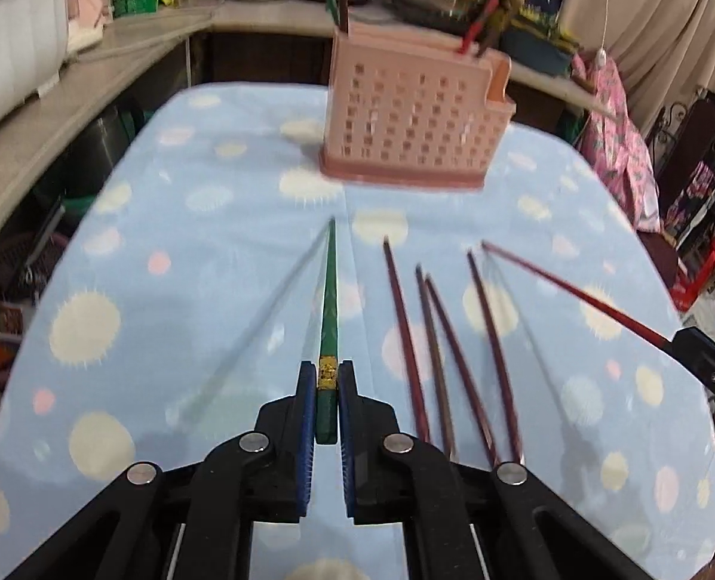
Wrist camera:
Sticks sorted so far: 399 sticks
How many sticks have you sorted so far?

I have sorted 399 sticks so far.

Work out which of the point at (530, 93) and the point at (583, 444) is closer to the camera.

The point at (583, 444), by the look of it.

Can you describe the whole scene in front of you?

A table covered in light blue cloth with pale yellow, white and pink spots fills most of the view, with a pink perforated basket at its far end. Several thin dark red and brown sticks lie on it, a green one is between your gripper's fingers, and another black gripper at the right edge is at a red stick. Behind the table are a counter, a beige curtain and some pink patterned fabric.

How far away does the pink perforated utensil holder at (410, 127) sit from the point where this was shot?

Roughly 12.4 inches.

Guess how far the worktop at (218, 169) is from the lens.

About 13.2 inches from the camera.

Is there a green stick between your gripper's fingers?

Yes, there is.

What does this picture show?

A black gripper is at a green stick above a table with a spotted blue cover, with several dark red and brown sticks and a pink perforated basket nearby.

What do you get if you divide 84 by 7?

Dividing 84 by 7 gives 12.

